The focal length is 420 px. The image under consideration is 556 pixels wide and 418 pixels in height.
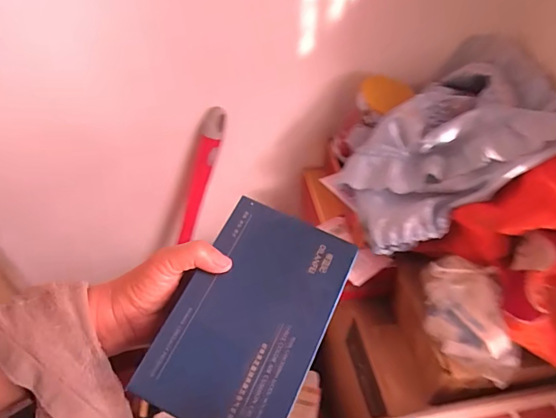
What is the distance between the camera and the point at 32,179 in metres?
0.833

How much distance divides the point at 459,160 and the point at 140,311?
17.76 inches

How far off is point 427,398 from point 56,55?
677 millimetres

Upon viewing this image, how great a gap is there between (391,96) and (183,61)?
1.121 ft

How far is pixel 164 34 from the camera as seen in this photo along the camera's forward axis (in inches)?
21.48

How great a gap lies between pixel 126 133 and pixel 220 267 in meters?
0.529

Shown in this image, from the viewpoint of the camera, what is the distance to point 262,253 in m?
0.358

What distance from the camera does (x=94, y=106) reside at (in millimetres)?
702

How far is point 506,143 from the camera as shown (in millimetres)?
528

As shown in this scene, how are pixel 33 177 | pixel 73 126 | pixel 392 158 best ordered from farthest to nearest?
pixel 33 177
pixel 73 126
pixel 392 158

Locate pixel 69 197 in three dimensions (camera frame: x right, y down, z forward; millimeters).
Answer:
(-439, -24, 893)

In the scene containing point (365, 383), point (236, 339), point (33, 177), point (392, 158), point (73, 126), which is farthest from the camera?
point (33, 177)

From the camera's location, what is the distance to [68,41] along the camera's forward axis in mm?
521

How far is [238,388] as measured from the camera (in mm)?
310

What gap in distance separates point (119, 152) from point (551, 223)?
725mm

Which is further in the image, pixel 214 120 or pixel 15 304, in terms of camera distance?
pixel 214 120

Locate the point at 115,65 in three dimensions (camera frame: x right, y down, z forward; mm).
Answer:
(-235, -207, 602)

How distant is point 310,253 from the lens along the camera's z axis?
0.354m

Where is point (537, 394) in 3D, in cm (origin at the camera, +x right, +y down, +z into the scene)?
(33.8, 24.1, 53.5)

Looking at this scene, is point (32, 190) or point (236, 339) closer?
point (236, 339)

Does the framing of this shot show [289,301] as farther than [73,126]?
No

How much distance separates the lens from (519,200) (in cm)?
46.9

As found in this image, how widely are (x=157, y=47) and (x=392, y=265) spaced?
481 millimetres
